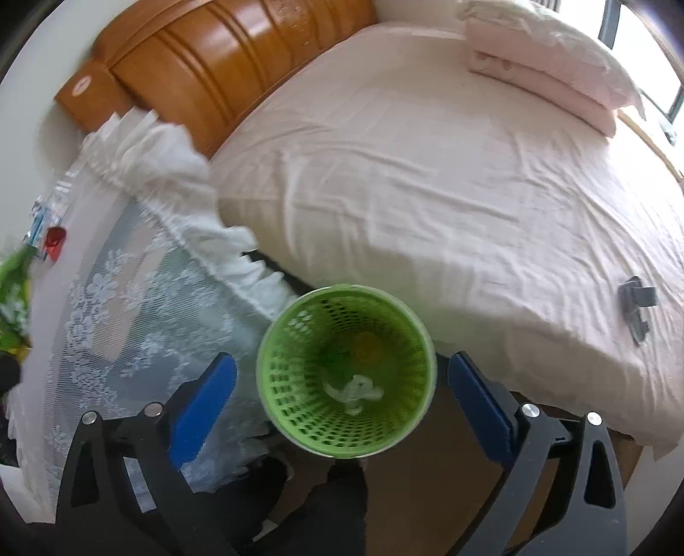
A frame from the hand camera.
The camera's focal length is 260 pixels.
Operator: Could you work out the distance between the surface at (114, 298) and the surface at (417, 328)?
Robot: It comes to 381 mm.
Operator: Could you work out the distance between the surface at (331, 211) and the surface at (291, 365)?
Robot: It comes to 309 mm.
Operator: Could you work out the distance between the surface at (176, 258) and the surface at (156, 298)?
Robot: It comes to 49 mm.
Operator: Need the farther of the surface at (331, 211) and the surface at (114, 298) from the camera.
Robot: The surface at (331, 211) is farther.
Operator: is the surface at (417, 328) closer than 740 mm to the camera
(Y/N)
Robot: Y
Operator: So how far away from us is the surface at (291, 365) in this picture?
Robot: Depth: 485 mm.
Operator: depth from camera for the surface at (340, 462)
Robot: Maybe 714 mm.
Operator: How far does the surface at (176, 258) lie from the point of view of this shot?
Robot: Depth: 246 mm.
